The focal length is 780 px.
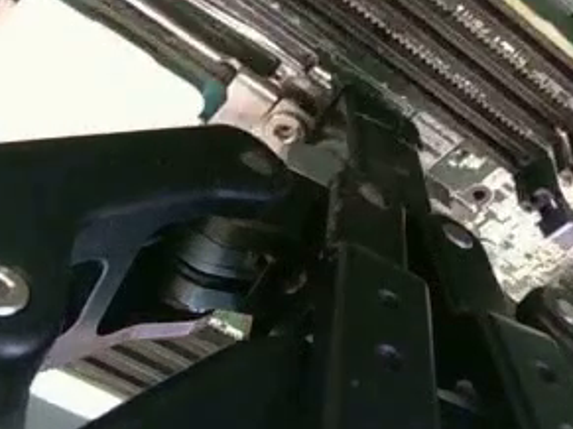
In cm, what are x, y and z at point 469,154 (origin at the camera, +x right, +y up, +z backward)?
(3.9, 1.3, -16.3)

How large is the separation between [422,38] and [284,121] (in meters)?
0.031

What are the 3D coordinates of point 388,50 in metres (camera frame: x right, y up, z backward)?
(0.020, 0.031, -0.147)

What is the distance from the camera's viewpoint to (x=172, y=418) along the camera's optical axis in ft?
0.244

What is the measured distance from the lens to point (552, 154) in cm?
15.3

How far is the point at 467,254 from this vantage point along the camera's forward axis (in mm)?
123

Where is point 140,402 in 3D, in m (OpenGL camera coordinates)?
(-0.014, -0.018, -0.075)

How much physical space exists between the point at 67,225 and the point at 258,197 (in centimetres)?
3.1

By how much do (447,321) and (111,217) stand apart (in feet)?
0.157

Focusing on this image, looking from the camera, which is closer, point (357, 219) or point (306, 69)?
point (357, 219)

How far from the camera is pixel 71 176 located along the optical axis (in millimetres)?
92

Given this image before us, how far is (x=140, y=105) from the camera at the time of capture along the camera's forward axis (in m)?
0.153

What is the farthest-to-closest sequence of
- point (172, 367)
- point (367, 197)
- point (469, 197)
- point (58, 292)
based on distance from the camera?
point (172, 367) → point (469, 197) → point (367, 197) → point (58, 292)

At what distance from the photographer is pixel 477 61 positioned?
146 mm

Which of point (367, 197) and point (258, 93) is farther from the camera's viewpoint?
point (258, 93)

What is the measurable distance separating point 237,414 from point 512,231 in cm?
11.4

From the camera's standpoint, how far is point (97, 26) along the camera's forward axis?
142 millimetres

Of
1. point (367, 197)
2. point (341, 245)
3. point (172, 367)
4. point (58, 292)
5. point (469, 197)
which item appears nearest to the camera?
point (58, 292)

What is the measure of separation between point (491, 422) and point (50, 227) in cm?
5.5

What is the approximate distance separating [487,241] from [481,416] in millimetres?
89

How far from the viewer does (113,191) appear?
0.308 feet

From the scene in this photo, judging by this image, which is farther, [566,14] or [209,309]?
[566,14]

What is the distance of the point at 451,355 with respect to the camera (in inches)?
4.21
